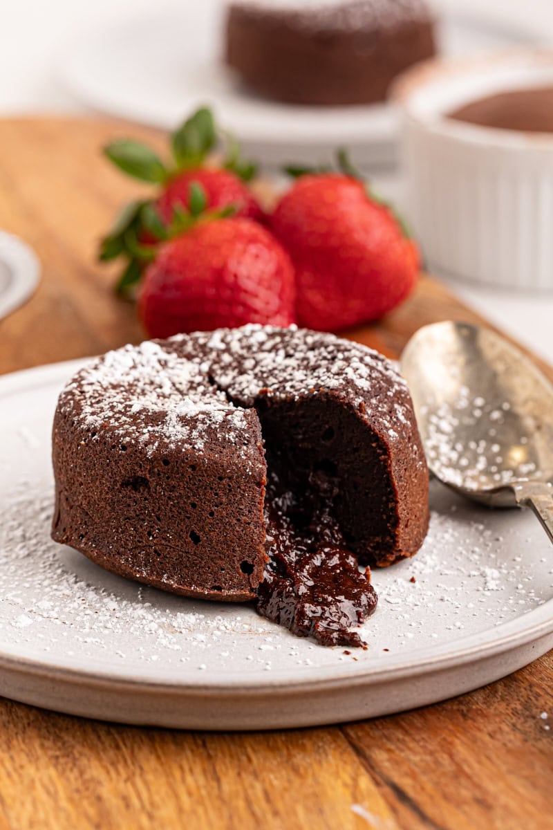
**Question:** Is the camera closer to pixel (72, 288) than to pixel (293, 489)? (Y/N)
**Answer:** N

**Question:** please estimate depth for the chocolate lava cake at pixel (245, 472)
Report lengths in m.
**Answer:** 0.33 meters

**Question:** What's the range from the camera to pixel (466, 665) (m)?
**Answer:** 0.31 meters

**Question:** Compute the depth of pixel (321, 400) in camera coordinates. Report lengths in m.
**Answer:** 0.35 meters

